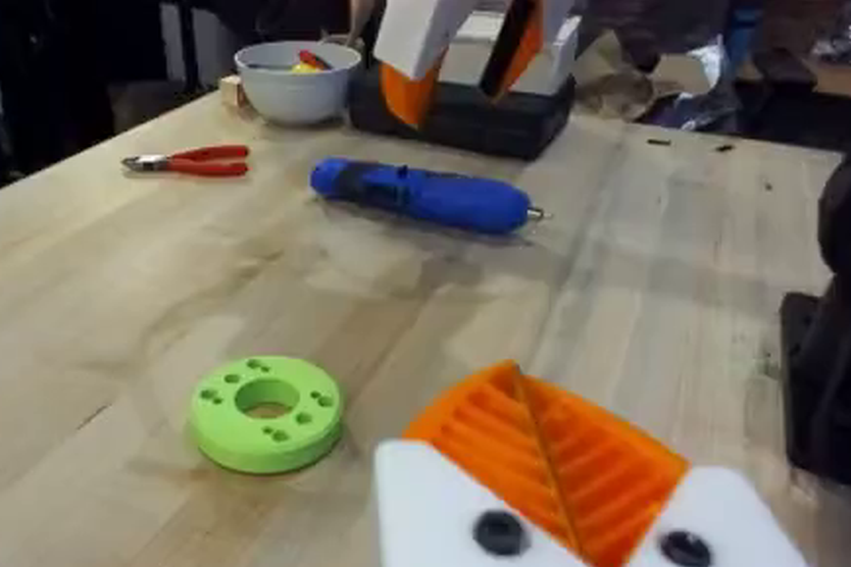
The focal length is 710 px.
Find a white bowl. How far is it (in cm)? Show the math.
Pixel: (299, 79)
Opposite edges: (242, 83), (346, 83)
Apparent size = 346 − 242 = 104 px
True size ≈ 12.2 cm
Depth = focal length × true size ÷ apparent size = 710 × 12.2 ÷ 104 = 83.3 cm
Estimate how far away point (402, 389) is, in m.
0.460
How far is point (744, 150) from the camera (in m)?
0.826
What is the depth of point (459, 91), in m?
0.798
